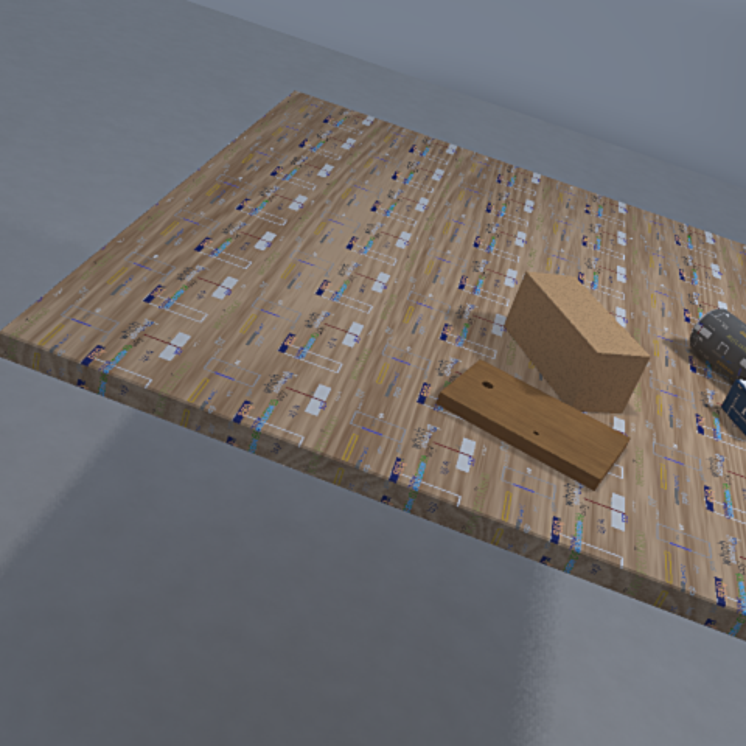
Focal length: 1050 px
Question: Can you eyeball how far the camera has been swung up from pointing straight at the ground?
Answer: 60 deg

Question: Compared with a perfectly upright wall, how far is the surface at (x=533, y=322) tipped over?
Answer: 0 deg

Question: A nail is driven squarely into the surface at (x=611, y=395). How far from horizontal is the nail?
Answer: 0 deg

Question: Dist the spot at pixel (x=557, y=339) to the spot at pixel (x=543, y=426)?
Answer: 0.147 m

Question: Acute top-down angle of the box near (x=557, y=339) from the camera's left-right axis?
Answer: 71 deg

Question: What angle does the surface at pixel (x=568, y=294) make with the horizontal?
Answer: 0 deg

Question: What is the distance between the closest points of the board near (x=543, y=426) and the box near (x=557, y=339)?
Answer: 0.018 m

